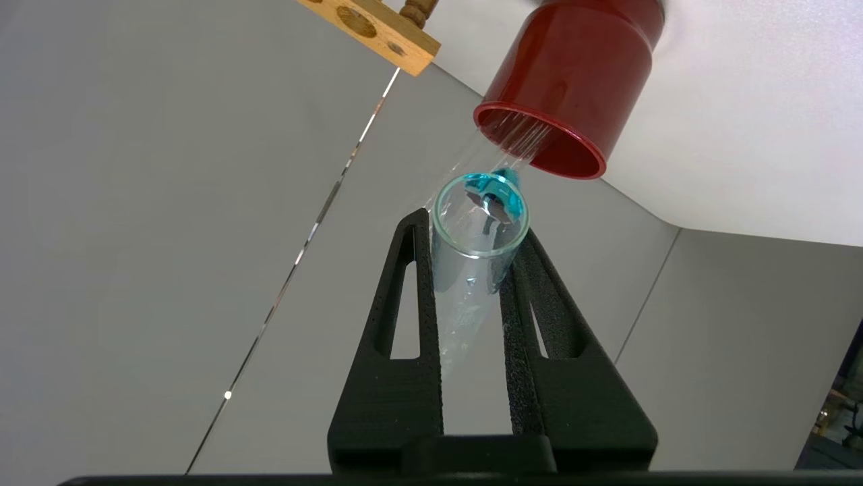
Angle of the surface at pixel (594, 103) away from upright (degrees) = 6
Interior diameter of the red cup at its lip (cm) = 7.1
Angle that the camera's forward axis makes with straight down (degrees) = 88
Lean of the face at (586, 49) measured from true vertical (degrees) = 3
